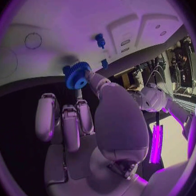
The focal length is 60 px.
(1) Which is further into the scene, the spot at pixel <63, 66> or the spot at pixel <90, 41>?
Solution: The spot at pixel <63, 66>
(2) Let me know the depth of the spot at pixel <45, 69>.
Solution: About 0.093 m
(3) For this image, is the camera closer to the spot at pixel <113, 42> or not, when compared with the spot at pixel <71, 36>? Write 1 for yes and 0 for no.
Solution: 0
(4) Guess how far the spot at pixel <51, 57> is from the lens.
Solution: About 0.079 m
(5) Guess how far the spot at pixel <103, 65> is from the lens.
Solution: About 0.195 m
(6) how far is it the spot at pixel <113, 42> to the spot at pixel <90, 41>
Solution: About 0.055 m
